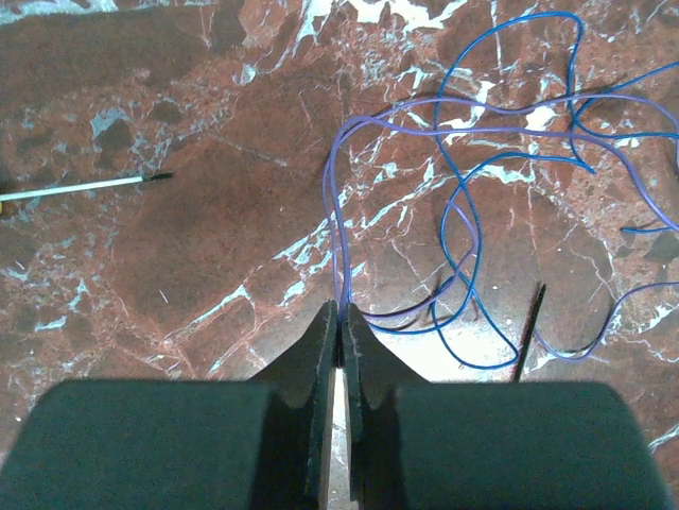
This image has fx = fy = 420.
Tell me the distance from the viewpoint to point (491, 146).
0.237 m.
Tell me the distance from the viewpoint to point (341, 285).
0.230 m.
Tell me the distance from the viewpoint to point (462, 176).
0.235 m.
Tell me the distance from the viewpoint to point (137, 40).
0.193 m.
